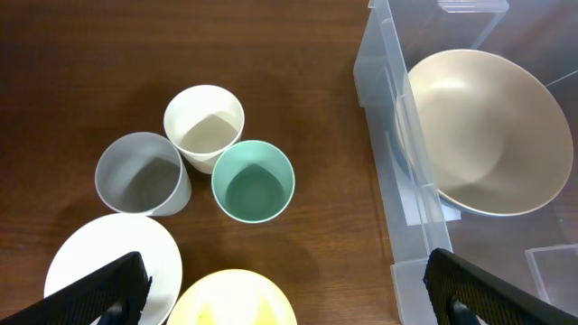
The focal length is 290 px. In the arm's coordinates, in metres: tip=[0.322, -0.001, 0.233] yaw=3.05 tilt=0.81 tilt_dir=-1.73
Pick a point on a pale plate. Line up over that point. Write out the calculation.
Pale plate: at (119, 234)
Where the gripper would land: (272, 269)
Error right in the image ≈ -0.155 m
Error up in the image ≈ 0.031 m
Image right, in the arm's axes = (cos(yaw), sin(yaw)) = (cos(3.05), sin(3.05)) = (-0.996, 0.091)
Image up, in the arm's axes = (-sin(yaw), cos(yaw)) = (-0.091, -0.996)
Move = error right * image right + error up * image up = -0.155 * (-0.996, 0.091) + 0.031 * (-0.091, -0.996) = (0.152, -0.045) m
Goal = tip + move = (0.322, -0.001) + (0.152, -0.045) = (0.474, -0.046) m
Distance to move = sqrt(0.152^2 + (-0.045)^2) = 0.159 m
Lined up already (within 0.02 m)? 0.159 >= 0.02, so no
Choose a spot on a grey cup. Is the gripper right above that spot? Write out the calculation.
Grey cup: at (141, 177)
Where the gripper would land: (272, 269)
Error right in the image ≈ -0.148 m
Error up in the image ≈ 0.094 m
Image right, in the arm's axes = (cos(yaw), sin(yaw)) = (cos(3.05), sin(3.05)) = (-0.996, 0.091)
Image up, in the arm's axes = (-sin(yaw), cos(yaw)) = (-0.091, -0.996)
Move = error right * image right + error up * image up = -0.148 * (-0.996, 0.091) + 0.094 * (-0.091, -0.996) = (0.139, -0.107) m
Goal = tip + move = (0.322, -0.001) + (0.139, -0.107) = (0.461, -0.108) m
Distance to move = sqrt(0.139^2 + (-0.107)^2) = 0.175 m
Lined up (within 0.02 m)? 0.175 >= 0.02, so no
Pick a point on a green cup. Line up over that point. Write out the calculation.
Green cup: at (254, 175)
Where the gripper would land: (272, 269)
Error right in the image ≈ -0.025 m
Error up in the image ≈ 0.103 m
Image right, in the arm's axes = (cos(yaw), sin(yaw)) = (cos(3.05), sin(3.05)) = (-0.996, 0.091)
Image up, in the arm's axes = (-sin(yaw), cos(yaw)) = (-0.091, -0.996)
Move = error right * image right + error up * image up = -0.025 * (-0.996, 0.091) + 0.103 * (-0.091, -0.996) = (0.016, -0.105) m
Goal = tip + move = (0.322, -0.001) + (0.016, -0.105) = (0.338, -0.106) m
Distance to move = sqrt(0.016^2 + (-0.105)^2) = 0.106 m
Lined up already (within 0.02 m)? 0.106 >= 0.02, so no
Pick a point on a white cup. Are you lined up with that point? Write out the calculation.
White cup: at (203, 113)
Where the gripper would land: (272, 269)
Error right in the image ≈ -0.083 m
Error up in the image ≈ 0.165 m
Image right, in the arm's axes = (cos(yaw), sin(yaw)) = (cos(3.05), sin(3.05)) = (-0.996, 0.091)
Image up, in the arm's axes = (-sin(yaw), cos(yaw)) = (-0.091, -0.996)
Move = error right * image right + error up * image up = -0.083 * (-0.996, 0.091) + 0.165 * (-0.091, -0.996) = (0.068, -0.172) m
Goal = tip + move = (0.322, -0.001) + (0.068, -0.172) = (0.390, -0.173) m
Distance to move = sqrt(0.068^2 + (-0.172)^2) = 0.185 m
Lined up (within 0.02 m)? 0.185 >= 0.02, so no
